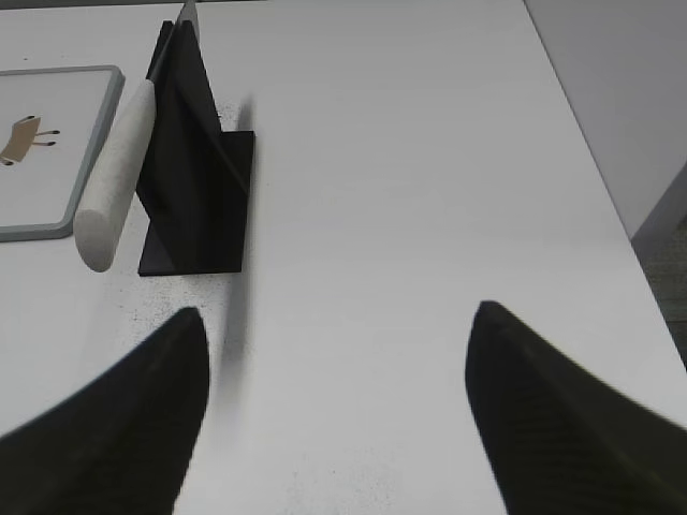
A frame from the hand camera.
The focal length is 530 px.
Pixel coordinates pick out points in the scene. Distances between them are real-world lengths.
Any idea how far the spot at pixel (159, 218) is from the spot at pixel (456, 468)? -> I get 24.7 centimetres.
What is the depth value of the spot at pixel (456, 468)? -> Somewhere near 31.9 centimetres.
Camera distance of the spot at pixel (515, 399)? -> I'd estimate 9.4 centimetres.
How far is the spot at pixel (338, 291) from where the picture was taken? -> The depth is 39.4 centimetres.
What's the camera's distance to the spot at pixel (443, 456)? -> Around 32.3 centimetres.
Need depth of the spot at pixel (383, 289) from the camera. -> About 39.3 centimetres.
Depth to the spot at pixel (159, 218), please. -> The spot at pixel (159, 218) sits about 35.4 centimetres away.
